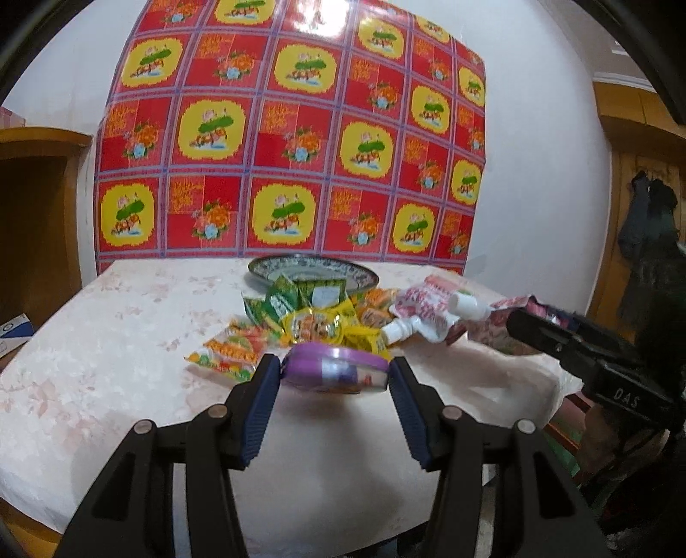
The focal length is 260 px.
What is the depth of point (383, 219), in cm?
53.2
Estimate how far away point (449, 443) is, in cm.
6.5
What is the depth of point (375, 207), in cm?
51.4
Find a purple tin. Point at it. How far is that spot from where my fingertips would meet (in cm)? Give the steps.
Where the fingertips would meet: at (331, 360), depth ≈ 13.1 cm
Purple tin: at (335, 370), depth ≈ 10.6 cm
Ahead = object depth - fingertip depth = 10.6 - 13.1 = -2.5 cm
Right of the fingertips ≈ 0.1 cm
Down from the fingertips ≈ -0.2 cm
Distance = sqrt(ahead^2 + right^2 + down^2) = sqrt((-2.5)^2 + 0.1^2 + (-0.2)^2) = 2.5 cm
